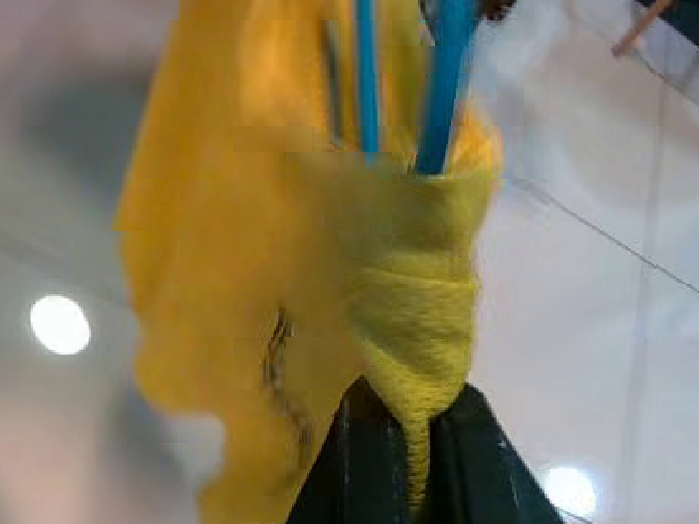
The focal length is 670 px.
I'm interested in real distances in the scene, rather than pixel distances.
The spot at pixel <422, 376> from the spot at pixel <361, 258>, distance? Around 1.7 cm.
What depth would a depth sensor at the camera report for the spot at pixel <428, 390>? Around 7.9 cm.
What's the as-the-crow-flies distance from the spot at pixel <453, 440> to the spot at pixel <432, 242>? Around 2.3 cm.
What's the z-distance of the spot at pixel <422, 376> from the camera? Around 7.9 cm.
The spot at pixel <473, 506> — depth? Around 7.1 cm.
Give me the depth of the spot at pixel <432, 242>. Around 7.7 cm.
